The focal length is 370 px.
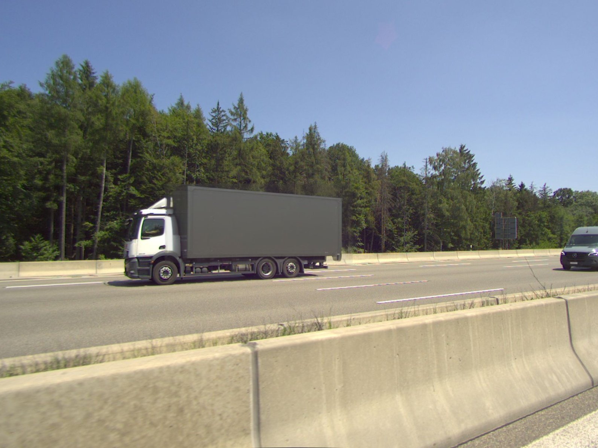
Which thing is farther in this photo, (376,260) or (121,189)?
(121,189)

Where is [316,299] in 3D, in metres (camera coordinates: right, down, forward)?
(0.48, 2.04, 10.27)

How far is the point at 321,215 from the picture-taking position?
62.7 feet

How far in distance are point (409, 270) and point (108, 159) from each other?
163 ft

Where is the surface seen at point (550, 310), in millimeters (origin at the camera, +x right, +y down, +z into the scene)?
(2515, 831, 3667)

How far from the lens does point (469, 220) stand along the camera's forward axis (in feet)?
224

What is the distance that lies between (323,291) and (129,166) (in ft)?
153

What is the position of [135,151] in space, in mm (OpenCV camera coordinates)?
(-23163, -9858, 52372)

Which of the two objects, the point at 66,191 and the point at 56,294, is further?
the point at 66,191

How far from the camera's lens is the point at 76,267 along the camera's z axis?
2034cm

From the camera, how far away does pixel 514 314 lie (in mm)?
3370

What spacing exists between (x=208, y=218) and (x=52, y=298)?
669 cm

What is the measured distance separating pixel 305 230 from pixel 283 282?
178 inches

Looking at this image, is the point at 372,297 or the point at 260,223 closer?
the point at 372,297

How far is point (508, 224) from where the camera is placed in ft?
146

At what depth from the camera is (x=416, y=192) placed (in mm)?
64070

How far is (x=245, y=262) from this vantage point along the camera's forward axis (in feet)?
59.0

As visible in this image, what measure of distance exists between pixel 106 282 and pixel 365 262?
18630 millimetres

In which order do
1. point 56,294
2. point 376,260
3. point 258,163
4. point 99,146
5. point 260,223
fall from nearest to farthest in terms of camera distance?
1. point 56,294
2. point 260,223
3. point 376,260
4. point 99,146
5. point 258,163

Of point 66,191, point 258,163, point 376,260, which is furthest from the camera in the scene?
point 258,163

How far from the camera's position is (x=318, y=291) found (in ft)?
39.4

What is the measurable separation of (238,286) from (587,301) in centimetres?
1104

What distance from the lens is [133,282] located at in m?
14.9
